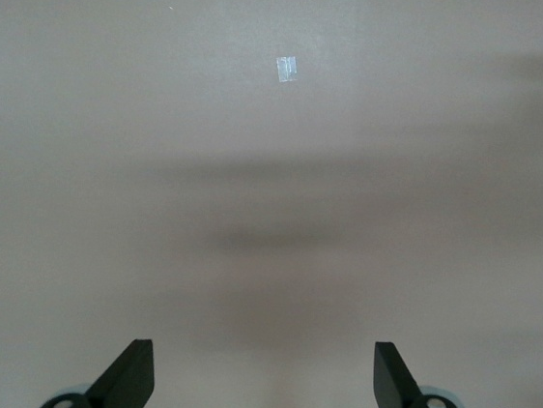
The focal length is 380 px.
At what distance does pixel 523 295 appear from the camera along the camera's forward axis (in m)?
0.55

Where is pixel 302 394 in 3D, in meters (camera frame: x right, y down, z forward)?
(0.052, 0.315, 0.610)

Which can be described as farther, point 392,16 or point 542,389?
point 542,389

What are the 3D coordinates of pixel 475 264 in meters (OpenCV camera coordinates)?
(0.305, 0.090, 0.541)

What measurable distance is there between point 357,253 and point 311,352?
0.589ft

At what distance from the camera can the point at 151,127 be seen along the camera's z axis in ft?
1.66

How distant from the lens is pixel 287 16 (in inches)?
18.41

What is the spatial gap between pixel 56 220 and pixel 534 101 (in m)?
0.68

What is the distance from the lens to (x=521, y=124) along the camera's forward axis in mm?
487

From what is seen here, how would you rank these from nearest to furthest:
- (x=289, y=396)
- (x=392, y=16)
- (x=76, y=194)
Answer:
1. (x=392, y=16)
2. (x=76, y=194)
3. (x=289, y=396)

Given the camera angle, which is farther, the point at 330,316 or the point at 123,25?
the point at 330,316

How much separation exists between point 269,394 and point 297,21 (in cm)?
56.5

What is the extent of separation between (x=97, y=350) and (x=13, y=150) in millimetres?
326

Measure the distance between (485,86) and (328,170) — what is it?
23.1cm

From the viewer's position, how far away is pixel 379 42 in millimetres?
469

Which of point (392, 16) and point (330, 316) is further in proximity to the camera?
point (330, 316)

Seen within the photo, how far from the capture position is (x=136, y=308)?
0.58 meters

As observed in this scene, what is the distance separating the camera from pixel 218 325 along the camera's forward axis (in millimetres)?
585

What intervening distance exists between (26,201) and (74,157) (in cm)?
10.0

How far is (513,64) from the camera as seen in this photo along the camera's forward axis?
0.47m

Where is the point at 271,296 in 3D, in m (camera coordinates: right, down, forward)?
(0.001, 0.140, 0.568)

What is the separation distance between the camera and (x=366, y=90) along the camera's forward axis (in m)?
0.49

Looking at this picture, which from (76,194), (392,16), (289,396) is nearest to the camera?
(392,16)
